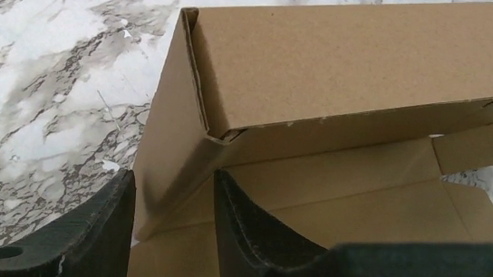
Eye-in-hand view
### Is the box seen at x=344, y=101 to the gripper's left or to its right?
Right.

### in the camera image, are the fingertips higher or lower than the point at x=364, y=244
Higher.

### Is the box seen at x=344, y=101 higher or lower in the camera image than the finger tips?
Higher.

